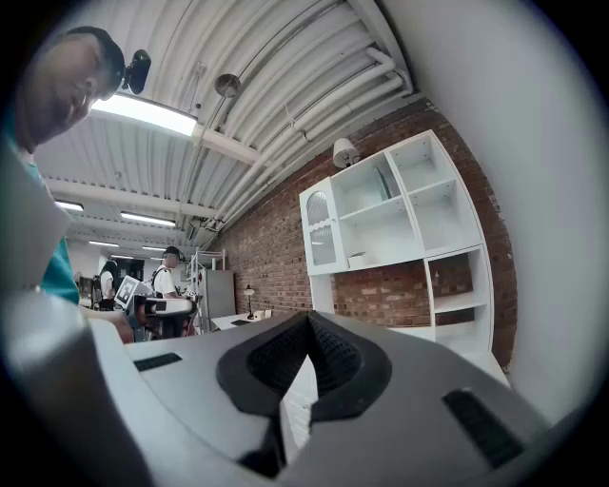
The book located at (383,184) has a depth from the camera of 75cm.
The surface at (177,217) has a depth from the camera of 278cm.
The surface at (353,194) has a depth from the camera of 109cm.
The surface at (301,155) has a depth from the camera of 146cm.
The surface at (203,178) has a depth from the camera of 197cm.
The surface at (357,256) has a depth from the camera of 78cm.
